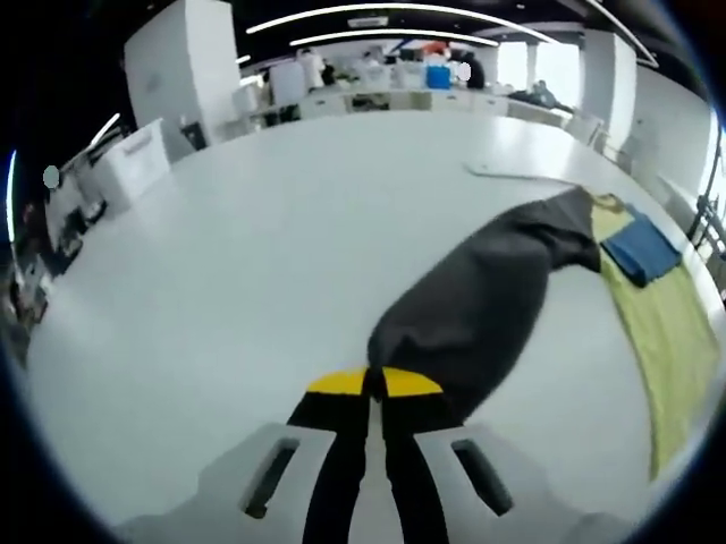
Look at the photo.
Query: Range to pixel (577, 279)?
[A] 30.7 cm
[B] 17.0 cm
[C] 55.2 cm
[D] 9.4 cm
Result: [B]
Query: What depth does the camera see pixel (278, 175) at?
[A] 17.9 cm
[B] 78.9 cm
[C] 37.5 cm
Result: [C]
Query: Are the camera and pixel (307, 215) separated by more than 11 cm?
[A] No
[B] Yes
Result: [B]
